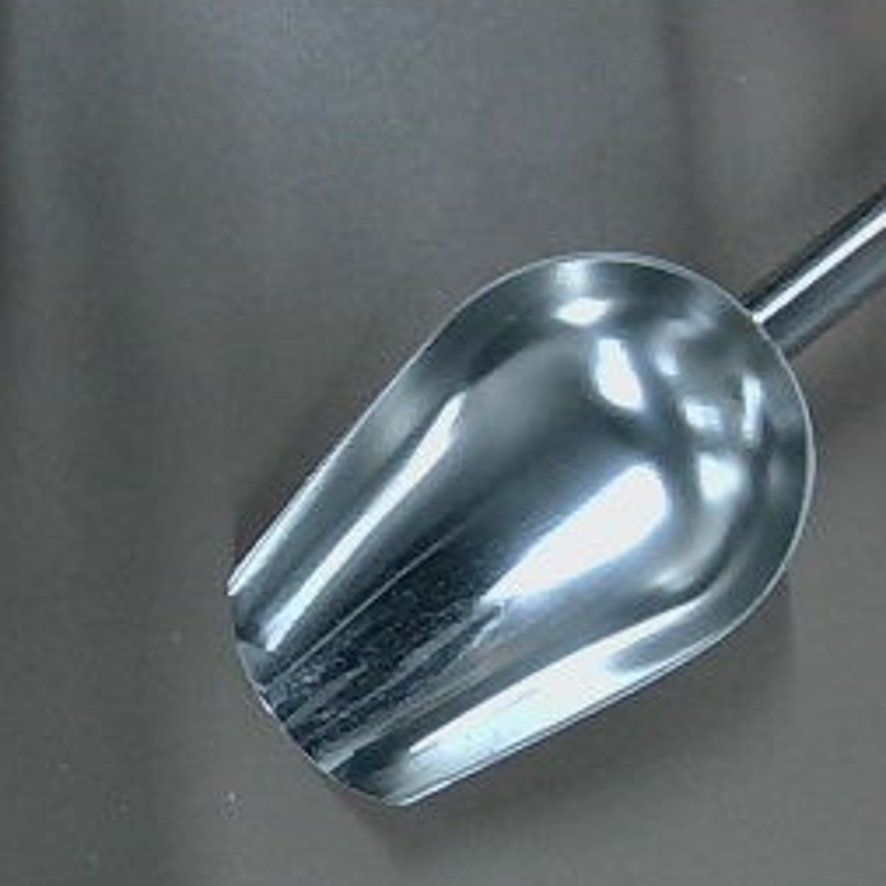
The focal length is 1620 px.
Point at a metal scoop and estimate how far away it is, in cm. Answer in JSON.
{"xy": [530, 527], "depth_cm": 38.9}
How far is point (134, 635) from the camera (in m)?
0.414
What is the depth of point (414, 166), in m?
0.420
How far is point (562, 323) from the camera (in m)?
0.382
